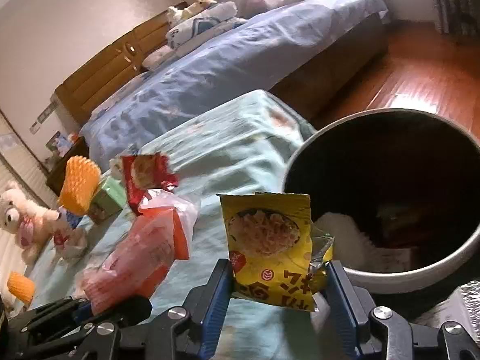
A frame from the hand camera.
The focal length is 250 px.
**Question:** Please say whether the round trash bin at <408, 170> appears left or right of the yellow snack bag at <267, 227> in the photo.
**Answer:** Right

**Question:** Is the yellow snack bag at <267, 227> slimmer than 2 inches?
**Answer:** Yes

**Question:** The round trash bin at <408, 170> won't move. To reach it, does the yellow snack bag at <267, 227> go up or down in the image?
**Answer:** Up

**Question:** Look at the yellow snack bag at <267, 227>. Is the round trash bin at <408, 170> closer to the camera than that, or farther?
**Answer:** Farther

